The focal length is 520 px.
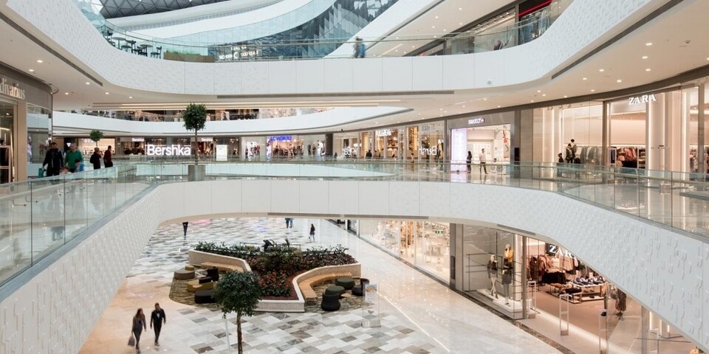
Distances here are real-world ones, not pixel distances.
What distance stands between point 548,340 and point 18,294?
618 inches

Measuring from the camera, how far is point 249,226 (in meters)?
41.4

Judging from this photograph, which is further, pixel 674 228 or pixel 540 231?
pixel 540 231

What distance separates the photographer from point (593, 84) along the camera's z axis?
609 inches

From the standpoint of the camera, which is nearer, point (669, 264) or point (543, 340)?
point (669, 264)

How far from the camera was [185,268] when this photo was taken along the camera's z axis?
81.9ft

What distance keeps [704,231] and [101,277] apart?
7450 millimetres

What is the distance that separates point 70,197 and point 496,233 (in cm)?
1793

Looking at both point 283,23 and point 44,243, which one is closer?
point 44,243

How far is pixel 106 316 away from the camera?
18766 mm

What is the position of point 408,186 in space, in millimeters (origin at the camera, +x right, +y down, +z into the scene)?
(1915, 357, 18656)

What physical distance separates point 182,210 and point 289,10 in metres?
27.8

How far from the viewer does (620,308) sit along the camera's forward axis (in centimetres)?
1627

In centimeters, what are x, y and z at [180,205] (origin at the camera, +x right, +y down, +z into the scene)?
(-611, 100, 1833)

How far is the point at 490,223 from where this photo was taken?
56.7 ft

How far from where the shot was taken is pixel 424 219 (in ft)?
61.8

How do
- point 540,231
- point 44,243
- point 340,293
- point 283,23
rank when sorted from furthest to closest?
point 283,23 → point 340,293 → point 540,231 → point 44,243

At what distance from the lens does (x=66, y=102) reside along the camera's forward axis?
20734 millimetres

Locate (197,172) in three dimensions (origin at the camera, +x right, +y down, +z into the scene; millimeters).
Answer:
(-5751, -176, 19109)

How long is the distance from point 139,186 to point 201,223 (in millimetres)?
31987

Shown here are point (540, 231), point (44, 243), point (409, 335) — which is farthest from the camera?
point (409, 335)

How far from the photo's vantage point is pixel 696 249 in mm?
5945

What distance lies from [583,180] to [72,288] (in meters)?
9.55
